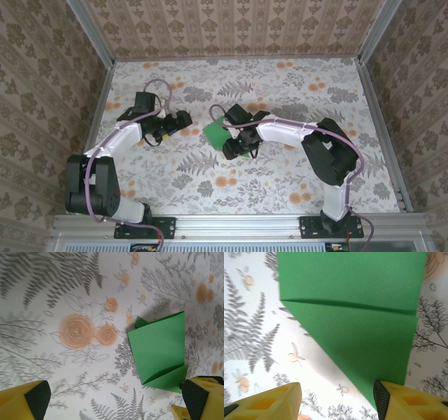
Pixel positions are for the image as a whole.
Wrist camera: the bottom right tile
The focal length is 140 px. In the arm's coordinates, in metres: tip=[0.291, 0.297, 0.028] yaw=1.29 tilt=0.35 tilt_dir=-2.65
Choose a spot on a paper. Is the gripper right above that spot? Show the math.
Paper: at (364, 339)
Spot straight below the gripper: (343, 376)
Error right in the image ≈ 0.016 m
Error up in the image ≈ 0.033 m
Image right, in the arm's axes = (cos(yaw), sin(yaw)) = (cos(1.29), sin(1.29)) = (0.277, 0.961)
Image up, in the arm's axes = (-sin(yaw), cos(yaw)) = (-0.961, 0.277)
Move = error right × image right + error up × image up = 0.016 × (0.277, 0.961) + 0.033 × (-0.961, 0.277) = (-0.027, 0.025) m
Goal = tip + move = (0.291, 0.297) + (-0.027, 0.025) = (0.264, 0.322) m
Length of the move = √((-0.027)² + 0.025²) = 0.037 m
Lined up (within 0.02 m)? 0.037 ≥ 0.02, so no
